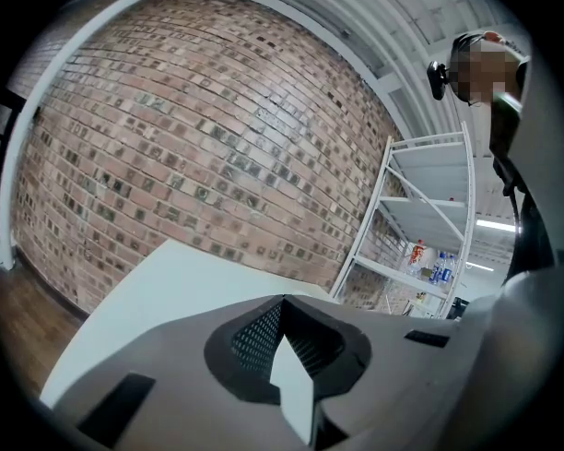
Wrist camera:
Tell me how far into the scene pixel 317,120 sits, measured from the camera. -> The depth is 642 millimeters.
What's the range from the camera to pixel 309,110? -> Estimated at 616 millimeters.
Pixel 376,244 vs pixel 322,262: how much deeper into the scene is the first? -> I'd say 325 millimeters.
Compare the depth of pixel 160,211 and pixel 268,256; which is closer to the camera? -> Pretty sure it's pixel 160,211.
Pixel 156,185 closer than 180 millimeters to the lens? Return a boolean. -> False
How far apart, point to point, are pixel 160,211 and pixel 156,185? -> Just about 102 millimeters.
